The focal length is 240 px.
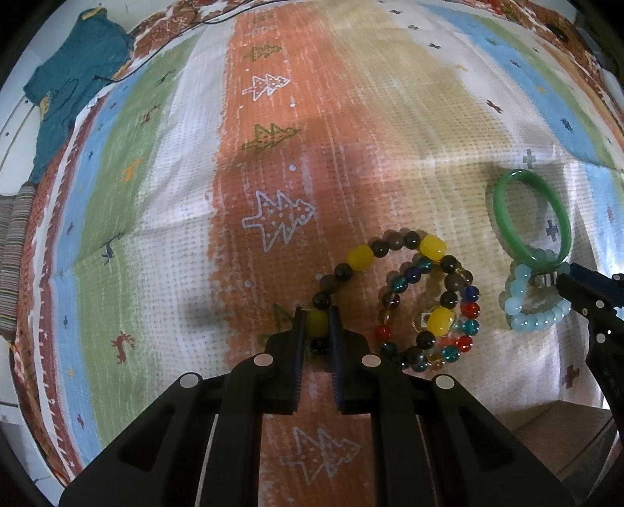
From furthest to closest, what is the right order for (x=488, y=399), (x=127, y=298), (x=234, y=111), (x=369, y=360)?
(x=234, y=111) → (x=127, y=298) → (x=488, y=399) → (x=369, y=360)

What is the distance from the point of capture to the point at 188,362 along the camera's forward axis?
0.117m

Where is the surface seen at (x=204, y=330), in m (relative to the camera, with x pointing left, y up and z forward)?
(0.063, -0.041, 0.121)

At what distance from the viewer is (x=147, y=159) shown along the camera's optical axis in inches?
6.46

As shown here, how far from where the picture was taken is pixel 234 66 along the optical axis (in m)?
0.180

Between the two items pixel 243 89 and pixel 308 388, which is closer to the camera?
pixel 308 388

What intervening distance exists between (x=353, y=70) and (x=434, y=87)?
0.071 metres

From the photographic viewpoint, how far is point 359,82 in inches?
6.10

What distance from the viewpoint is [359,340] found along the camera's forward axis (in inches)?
3.52

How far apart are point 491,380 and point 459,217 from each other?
0.100 metres

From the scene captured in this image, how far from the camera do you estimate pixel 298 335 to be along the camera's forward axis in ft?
0.305

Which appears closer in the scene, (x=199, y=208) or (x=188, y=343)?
(x=188, y=343)

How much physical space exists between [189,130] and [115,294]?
149mm

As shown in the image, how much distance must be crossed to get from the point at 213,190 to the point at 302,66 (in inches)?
5.69

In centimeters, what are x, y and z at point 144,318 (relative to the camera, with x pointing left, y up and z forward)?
(11.5, -4.1, 12.7)

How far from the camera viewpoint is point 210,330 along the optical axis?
12.0 cm

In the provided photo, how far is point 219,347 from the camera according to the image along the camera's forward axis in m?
0.117
